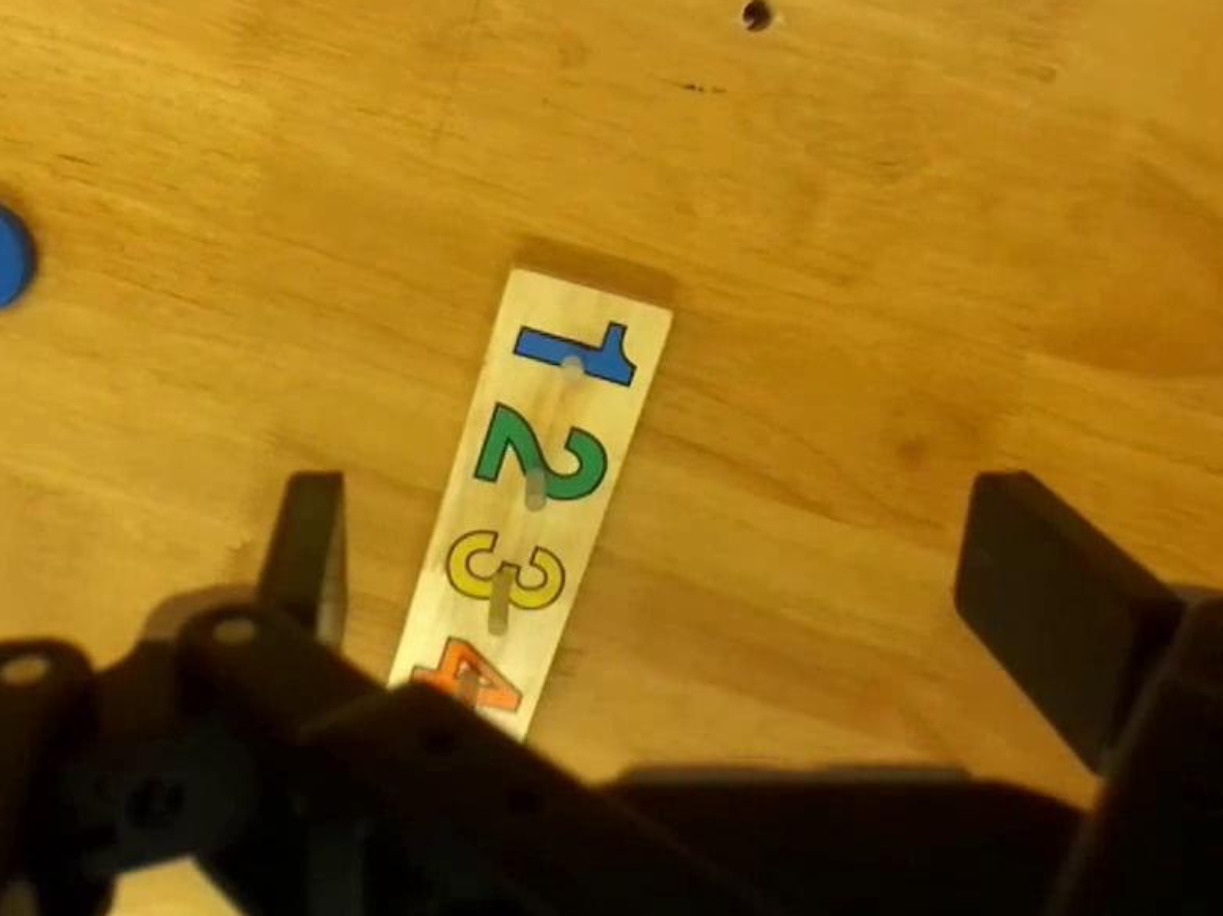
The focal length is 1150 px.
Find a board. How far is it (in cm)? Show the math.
Position in the image: (491, 518)
Opposite edges: (450, 474), (602, 526)
Apparent span = √((602 - 450)² + (526 - 474)²) = 161 px
Physical span ≈ 5.7 cm
Depth = focal length · physical span / apparent span = 1150 · 5.7 / 161 = 40.7 cm
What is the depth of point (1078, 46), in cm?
34.6
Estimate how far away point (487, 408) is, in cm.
39.6
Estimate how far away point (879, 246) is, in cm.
36.9
